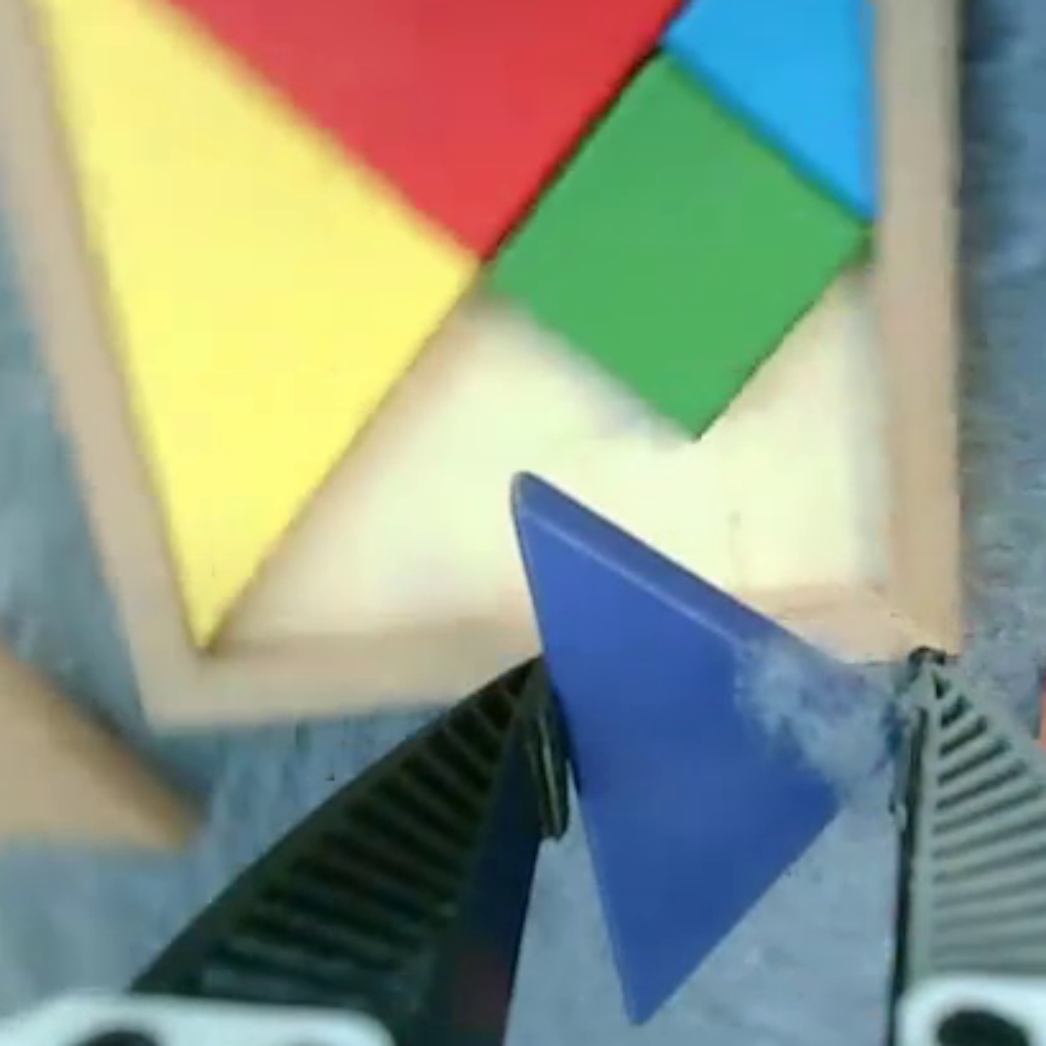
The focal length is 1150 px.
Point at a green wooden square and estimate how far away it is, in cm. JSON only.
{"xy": [674, 251], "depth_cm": 14.6}
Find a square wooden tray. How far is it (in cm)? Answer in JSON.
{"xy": [919, 225], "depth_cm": 14.5}
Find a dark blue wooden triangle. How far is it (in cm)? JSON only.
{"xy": [669, 802], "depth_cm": 12.0}
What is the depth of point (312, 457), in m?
0.165
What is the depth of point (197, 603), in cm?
17.5
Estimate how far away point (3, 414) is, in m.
0.171
